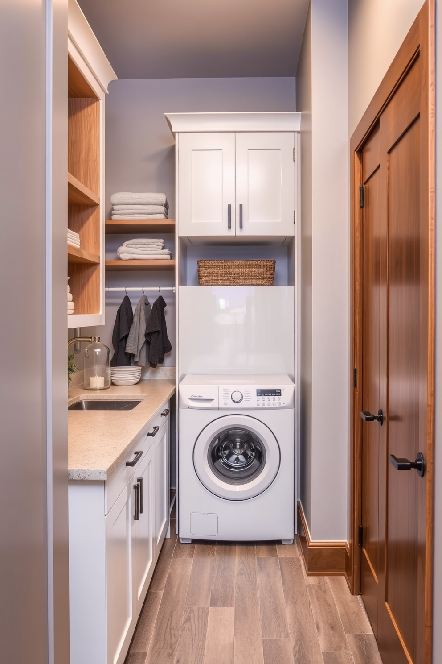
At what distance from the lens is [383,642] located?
1.64 meters

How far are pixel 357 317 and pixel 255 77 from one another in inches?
80.2

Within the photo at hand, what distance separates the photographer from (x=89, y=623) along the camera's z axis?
1.34 m

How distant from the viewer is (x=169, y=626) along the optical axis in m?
1.87

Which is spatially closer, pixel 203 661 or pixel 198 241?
pixel 203 661

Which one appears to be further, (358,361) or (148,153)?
(148,153)

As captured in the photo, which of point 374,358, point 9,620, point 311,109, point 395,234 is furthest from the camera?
point 311,109

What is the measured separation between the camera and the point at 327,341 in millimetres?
2256

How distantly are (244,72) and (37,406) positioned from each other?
3.08m

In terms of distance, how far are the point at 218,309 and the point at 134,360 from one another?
69cm

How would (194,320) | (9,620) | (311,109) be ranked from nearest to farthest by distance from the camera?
1. (9,620)
2. (311,109)
3. (194,320)

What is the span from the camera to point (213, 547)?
2.57 metres

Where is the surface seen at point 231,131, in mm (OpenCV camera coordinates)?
(62, -1194, 2658)

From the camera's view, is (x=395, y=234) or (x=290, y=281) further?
(x=290, y=281)

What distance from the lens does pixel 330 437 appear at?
7.43 feet

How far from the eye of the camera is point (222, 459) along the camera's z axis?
261cm

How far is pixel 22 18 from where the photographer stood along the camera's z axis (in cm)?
58

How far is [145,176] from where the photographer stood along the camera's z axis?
3154 millimetres

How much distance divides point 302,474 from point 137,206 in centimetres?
193

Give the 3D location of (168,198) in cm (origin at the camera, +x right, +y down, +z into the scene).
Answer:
(-37, -94, 315)

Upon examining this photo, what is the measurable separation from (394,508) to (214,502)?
1.26 m

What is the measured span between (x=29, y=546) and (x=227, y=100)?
316 cm

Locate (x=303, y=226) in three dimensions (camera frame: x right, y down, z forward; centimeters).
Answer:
(48, -61, 258)
